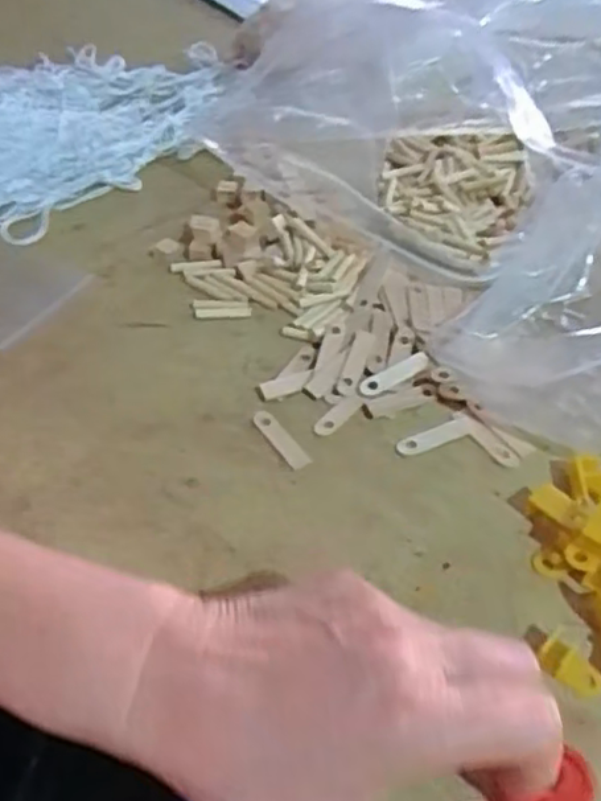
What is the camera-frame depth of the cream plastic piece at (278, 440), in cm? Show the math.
Edges: (255, 411), (304, 468)
Physical size across the line of sight ≈ 3.5 cm
Size in the image = √((304 − 255)² + (468 − 411)²) = 75 px
Focal length ≈ 810 px
Distance from the camera = focal length × physical size ÷ size in the image = 810 × 3.5 ÷ 75 = 37.8 cm
